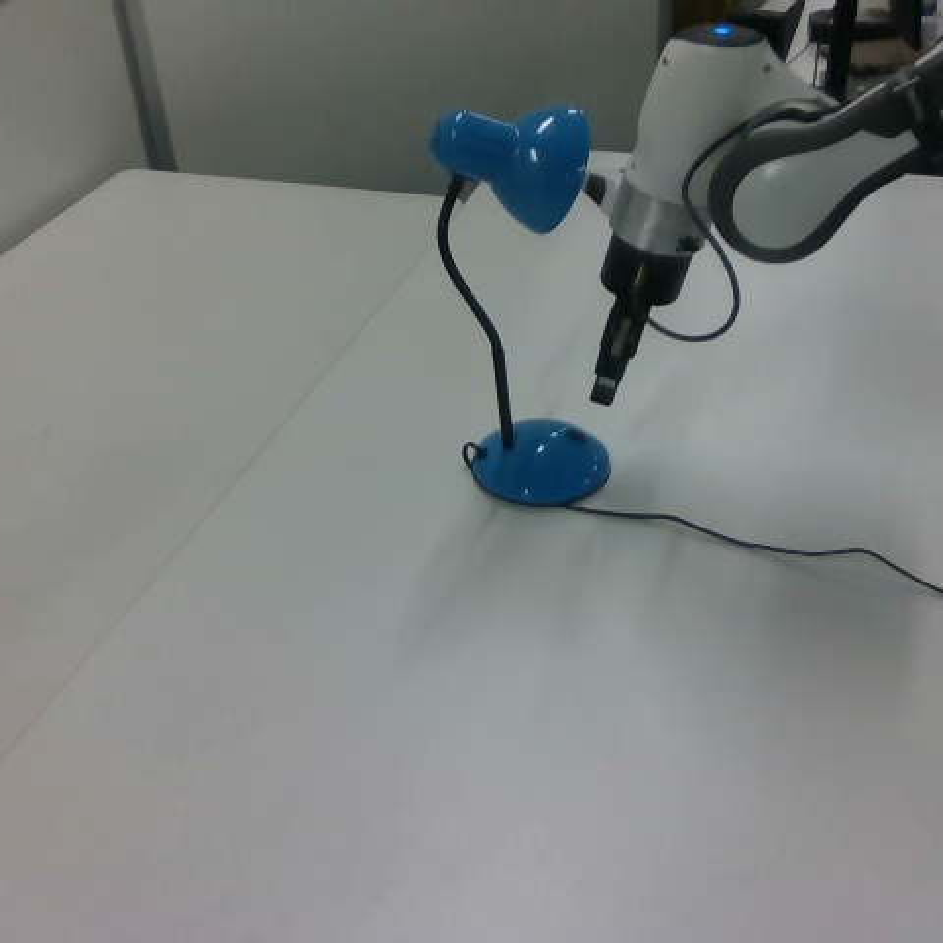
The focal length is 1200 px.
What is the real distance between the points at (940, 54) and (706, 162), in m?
0.199
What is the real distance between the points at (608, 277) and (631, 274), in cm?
2.7
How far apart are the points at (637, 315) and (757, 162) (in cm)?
21.7
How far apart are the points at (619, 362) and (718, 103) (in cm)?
24.0
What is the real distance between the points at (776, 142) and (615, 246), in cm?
20.5
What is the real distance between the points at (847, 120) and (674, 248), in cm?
20.1
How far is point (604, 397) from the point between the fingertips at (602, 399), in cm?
1.7
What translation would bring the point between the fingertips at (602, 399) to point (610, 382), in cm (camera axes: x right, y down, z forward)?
0.4, -1.5, -2.7
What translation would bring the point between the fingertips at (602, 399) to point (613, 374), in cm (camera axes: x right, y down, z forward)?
0.4, -2.0, -5.5
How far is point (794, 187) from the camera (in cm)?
86.8
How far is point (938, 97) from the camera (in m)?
0.825
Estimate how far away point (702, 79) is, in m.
0.933
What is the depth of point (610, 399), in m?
1.156
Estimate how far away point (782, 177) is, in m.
0.868
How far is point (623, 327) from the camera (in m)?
1.072
